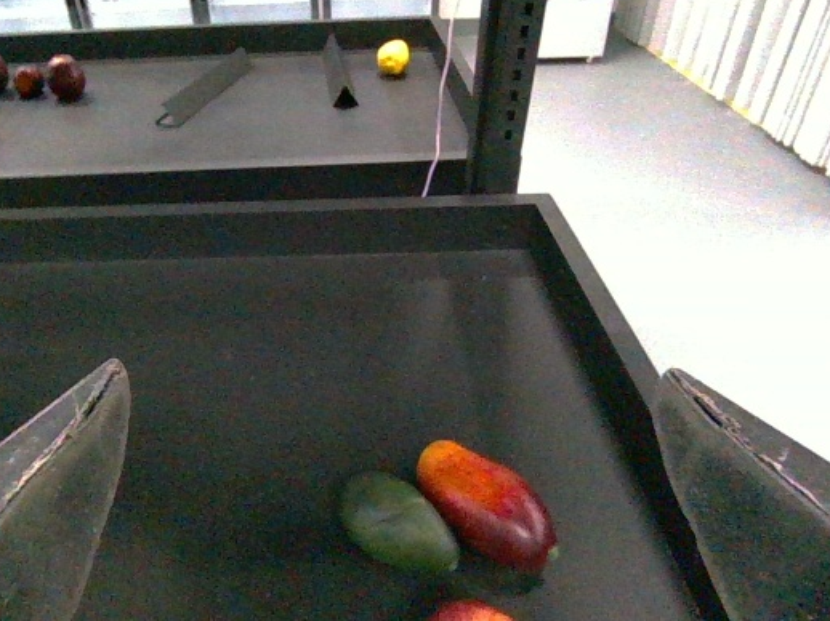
Which side of the fingers is the mango seen at (489, 504) on, and how far over? Answer: My estimate is 0.103m to the right.
I want to point straight at the mango seen at (489, 504). In my camera view, up or down? Answer: Shift down.
If we only count the gripper's forward direction, how far is the mango seen at (489, 504) from the fingertips? Answer: Still 0.236m.
